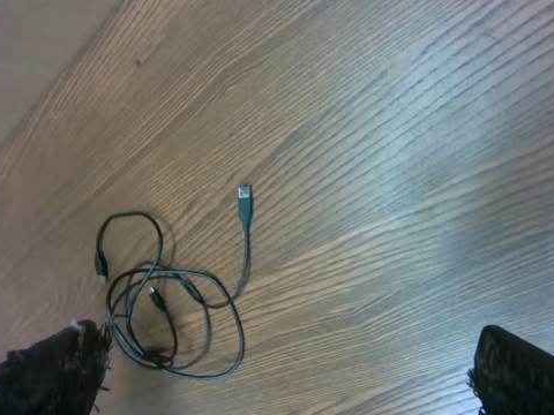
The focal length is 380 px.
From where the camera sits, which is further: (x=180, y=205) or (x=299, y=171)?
(x=180, y=205)

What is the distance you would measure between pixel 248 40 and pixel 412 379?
15.41 inches

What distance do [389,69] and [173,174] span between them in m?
0.281

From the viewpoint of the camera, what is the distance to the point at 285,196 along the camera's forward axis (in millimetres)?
406

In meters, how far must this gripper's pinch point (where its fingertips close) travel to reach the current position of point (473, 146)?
0.289

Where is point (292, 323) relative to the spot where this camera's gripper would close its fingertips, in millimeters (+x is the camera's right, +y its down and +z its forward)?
(14, 99, 336)

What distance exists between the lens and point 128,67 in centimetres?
47.4

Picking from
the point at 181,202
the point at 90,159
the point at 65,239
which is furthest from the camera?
the point at 65,239

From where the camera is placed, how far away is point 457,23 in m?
0.305

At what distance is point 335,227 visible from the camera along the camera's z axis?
0.386 metres

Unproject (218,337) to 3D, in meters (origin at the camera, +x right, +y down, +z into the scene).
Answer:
(-0.074, 0.166, 0.484)

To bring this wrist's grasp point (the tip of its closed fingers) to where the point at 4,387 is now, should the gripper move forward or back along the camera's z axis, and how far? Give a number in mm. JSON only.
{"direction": "back", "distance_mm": 30}

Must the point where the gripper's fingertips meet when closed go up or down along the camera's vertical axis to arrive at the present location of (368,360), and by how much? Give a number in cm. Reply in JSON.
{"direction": "down", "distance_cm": 12.9}

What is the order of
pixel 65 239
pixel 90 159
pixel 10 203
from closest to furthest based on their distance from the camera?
pixel 90 159, pixel 65 239, pixel 10 203

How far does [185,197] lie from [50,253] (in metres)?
0.300

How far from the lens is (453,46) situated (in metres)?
0.309

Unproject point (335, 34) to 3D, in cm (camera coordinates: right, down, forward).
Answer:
(5.6, -16.5, 35.2)

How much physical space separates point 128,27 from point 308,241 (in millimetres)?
341

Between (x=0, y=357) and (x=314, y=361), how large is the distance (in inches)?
26.19

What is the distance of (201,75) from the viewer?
0.427m

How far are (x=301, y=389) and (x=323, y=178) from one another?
25.2cm

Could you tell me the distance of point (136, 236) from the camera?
520mm

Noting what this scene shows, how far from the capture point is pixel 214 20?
408mm

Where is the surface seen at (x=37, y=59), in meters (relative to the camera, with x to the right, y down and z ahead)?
(-0.306, -0.190, 0.490)

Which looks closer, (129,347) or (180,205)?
(180,205)

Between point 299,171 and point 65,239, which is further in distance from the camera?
point 65,239

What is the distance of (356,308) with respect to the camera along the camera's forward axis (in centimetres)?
39.2
